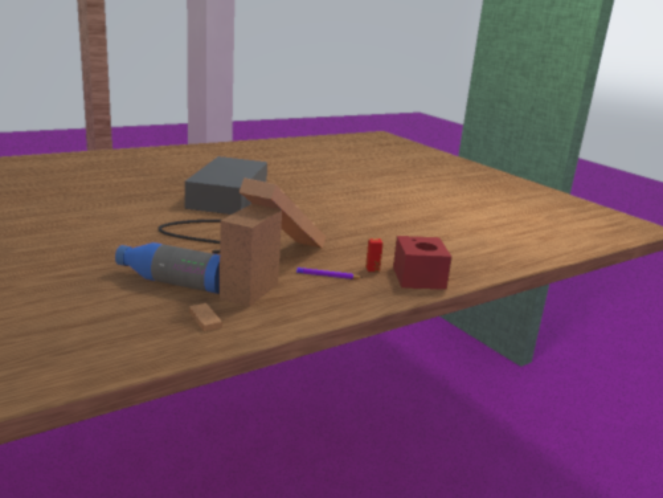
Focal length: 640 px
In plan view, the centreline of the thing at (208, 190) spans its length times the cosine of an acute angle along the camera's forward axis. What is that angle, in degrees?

around 7 degrees

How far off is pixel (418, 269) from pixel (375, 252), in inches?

around 3 inches

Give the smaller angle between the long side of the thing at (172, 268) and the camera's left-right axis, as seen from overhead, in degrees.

around 16 degrees

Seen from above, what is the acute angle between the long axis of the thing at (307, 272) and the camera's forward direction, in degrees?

around 86 degrees

